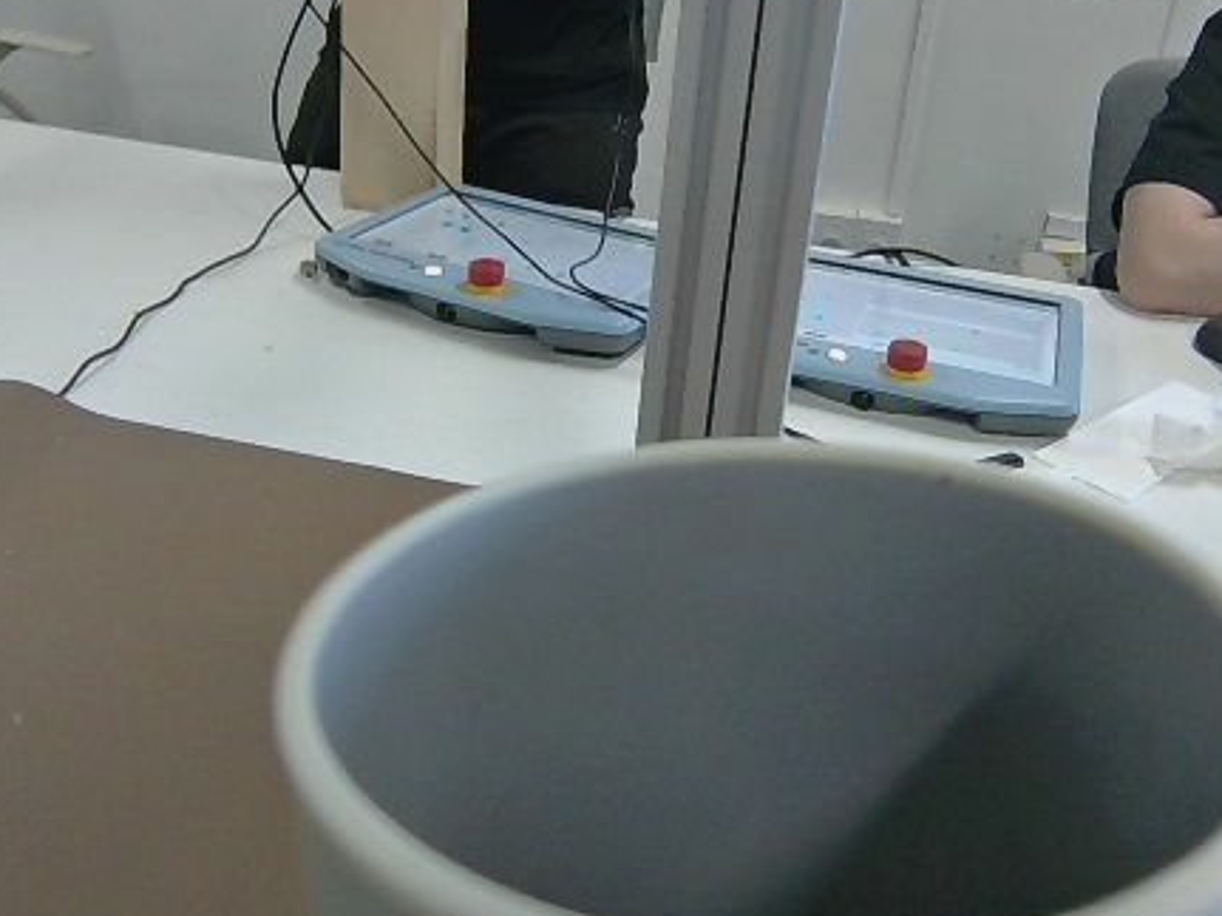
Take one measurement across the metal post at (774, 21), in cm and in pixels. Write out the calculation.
Physical span ≈ 6.0 cm
Edge pixels: (681, 10), (841, 29)
Span in the image = √((841 - 681)² + (29 - 10)²) = 161 px
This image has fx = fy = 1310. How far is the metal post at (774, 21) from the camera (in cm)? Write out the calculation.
Distance from the camera = focal length × physical span / span in the image = 1310 × 6.0 / 161 = 48.8 cm
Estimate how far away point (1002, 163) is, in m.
2.42
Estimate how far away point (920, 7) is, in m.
2.34
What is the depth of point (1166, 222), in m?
1.16
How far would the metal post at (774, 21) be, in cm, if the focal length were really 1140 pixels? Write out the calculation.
Distance from the camera = focal length × physical span / span in the image = 1140 × 6.0 / 161 = 42.5 cm
